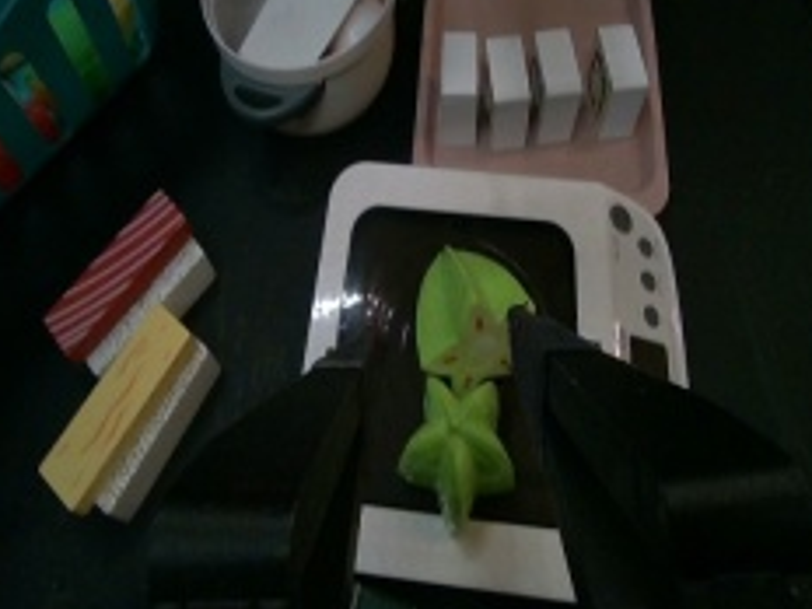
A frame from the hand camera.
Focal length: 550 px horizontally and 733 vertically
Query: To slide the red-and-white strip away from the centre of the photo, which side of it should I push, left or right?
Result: right
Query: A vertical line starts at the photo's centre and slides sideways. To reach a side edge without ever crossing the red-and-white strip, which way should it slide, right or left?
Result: right
